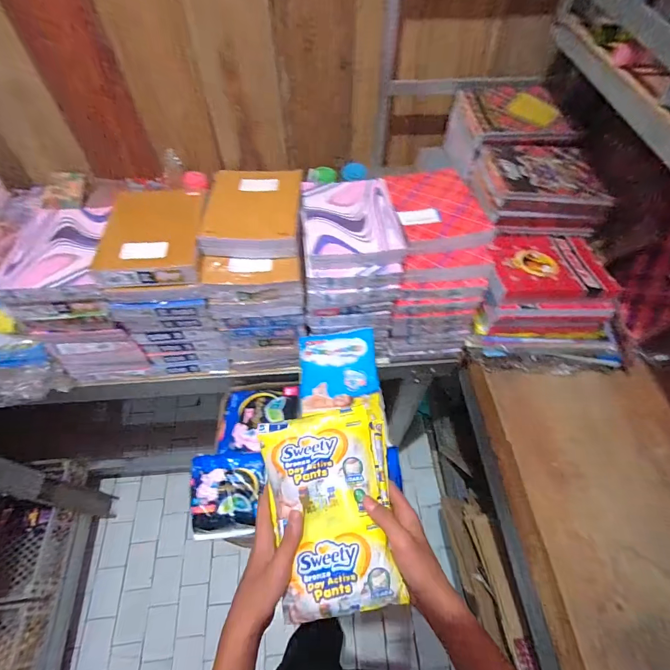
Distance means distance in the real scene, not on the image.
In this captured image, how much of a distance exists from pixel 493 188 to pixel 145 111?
35.83 inches

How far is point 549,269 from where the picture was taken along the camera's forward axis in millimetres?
741

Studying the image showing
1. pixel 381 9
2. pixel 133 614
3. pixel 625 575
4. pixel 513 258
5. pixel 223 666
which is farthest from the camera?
pixel 133 614

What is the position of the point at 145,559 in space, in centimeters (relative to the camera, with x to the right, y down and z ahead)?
(-66.7, 80.2, 123.8)

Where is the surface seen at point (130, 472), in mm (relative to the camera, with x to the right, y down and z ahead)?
(-780, 537, 1374)

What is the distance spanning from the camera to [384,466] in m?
0.464

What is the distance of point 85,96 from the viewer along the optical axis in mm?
1001

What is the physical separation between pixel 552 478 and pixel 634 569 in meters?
0.188

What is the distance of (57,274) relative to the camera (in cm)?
61.6

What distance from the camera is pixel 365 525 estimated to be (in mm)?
387

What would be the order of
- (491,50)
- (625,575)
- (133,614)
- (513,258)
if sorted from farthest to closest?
1. (133,614)
2. (491,50)
3. (513,258)
4. (625,575)

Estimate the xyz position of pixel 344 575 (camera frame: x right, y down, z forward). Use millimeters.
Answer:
(11, 260, 369)

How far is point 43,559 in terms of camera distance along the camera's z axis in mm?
1022

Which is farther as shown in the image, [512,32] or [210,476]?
[512,32]

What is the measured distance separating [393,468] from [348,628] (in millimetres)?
906

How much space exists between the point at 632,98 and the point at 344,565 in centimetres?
88.3

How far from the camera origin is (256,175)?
0.747 meters

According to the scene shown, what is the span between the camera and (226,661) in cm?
33.1

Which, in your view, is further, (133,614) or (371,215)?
(133,614)

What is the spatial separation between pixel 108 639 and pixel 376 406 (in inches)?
49.45

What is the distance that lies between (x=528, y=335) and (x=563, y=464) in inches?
10.44

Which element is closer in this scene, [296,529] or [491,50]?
[296,529]

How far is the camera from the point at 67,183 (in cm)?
102.0
